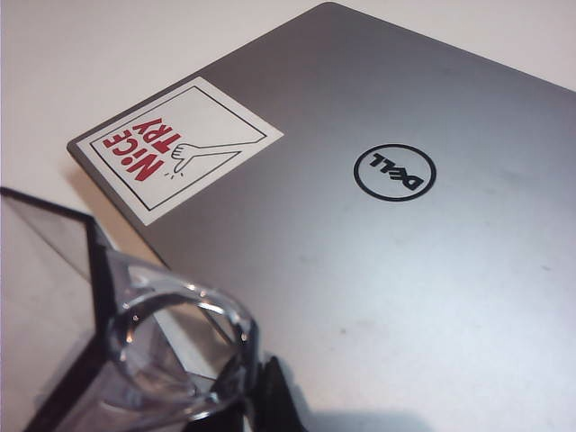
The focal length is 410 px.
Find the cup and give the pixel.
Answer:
[148,360]

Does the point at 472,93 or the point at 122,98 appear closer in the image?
the point at 472,93

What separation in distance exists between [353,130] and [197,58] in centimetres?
17.5

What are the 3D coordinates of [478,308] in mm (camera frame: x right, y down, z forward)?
(71, 36, 158)

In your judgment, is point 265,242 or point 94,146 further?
point 94,146

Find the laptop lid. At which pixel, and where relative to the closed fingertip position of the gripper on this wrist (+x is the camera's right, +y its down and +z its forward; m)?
[388,269], offset (0.049, -0.014, 0.077)

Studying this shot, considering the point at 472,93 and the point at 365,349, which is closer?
the point at 365,349

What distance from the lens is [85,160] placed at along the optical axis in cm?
24.0

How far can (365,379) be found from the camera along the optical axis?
147 mm

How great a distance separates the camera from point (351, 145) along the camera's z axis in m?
0.222

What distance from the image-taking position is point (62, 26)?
403mm

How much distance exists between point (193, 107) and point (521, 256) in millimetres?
200

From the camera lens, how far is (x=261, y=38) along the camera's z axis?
0.303m

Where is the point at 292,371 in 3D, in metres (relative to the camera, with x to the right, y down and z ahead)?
(0.000, 0.058, 0.152)

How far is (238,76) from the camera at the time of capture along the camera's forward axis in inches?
10.83

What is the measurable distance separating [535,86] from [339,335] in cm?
18.6

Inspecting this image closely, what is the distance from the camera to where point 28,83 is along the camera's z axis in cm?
34.1

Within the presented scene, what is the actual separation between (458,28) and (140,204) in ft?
0.896

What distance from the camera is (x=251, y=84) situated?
0.880 feet
